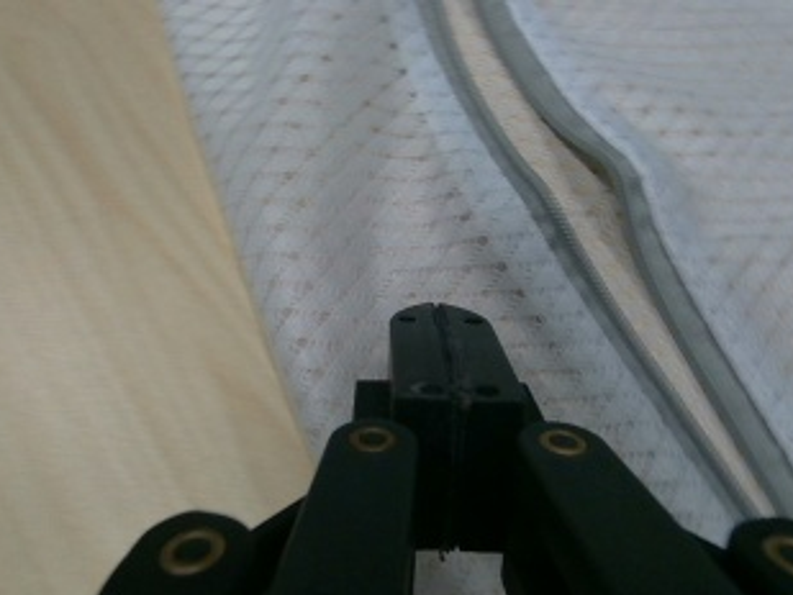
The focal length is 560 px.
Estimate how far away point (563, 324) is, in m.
0.118
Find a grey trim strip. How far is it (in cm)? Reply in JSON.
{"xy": [730, 396], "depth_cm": 11.0}
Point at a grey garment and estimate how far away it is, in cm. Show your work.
Location: (381, 219)
Opposite edges: (284, 370), (535, 211)
Apparent size = √((535 − 284)² + (370 − 211)²) = 297 px
Actual size ≈ 6.4 cm
Depth = focal length × actual size / apparent size = 560 × 6.4 / 297 = 12.1 cm
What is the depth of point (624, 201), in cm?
12.1
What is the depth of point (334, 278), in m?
0.118
